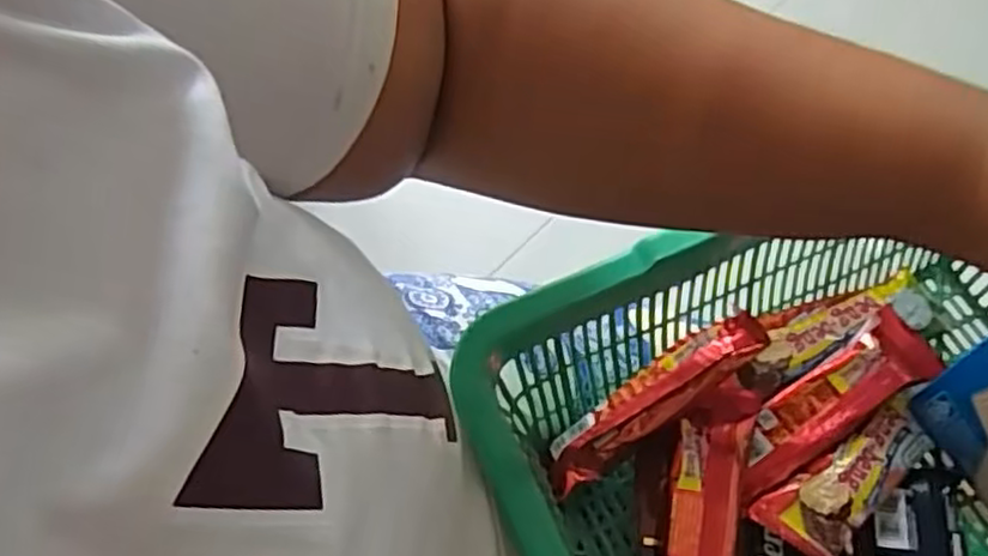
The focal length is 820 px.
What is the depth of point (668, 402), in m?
0.431
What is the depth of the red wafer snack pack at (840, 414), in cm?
44.3
